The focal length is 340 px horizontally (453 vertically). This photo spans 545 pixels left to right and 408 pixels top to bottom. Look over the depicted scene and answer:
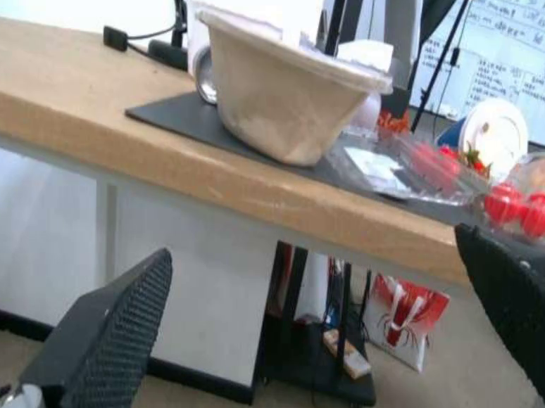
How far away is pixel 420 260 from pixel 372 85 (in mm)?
88

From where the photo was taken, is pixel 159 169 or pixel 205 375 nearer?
pixel 159 169

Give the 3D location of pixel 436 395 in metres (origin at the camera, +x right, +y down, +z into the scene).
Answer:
(0.638, 0.558, 1.277)

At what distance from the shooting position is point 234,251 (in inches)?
36.10

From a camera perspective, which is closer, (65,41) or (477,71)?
(65,41)

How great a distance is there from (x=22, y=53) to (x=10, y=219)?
779 mm

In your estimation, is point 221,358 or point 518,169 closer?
point 518,169

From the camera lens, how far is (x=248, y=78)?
0.227 m

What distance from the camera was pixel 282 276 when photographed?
1210 millimetres

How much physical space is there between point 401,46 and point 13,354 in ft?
4.843

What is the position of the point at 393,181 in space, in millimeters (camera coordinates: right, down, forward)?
(100, -14, 278)

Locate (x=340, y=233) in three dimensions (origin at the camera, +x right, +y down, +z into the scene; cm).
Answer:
(4.4, 1.5, 21.6)

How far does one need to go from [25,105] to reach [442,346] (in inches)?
68.47

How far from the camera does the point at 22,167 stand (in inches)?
35.89

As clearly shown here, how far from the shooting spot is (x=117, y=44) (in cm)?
60.1

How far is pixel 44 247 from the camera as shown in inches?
37.75

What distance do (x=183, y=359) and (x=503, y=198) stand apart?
37.08 inches

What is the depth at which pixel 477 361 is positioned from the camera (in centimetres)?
154.1

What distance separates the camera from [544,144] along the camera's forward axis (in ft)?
8.150

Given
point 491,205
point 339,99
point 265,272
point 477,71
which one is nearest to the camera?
point 339,99

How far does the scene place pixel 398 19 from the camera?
4.359ft

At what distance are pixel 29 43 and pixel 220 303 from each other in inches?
26.08

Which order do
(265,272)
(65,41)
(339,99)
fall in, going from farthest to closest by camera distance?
(265,272), (65,41), (339,99)
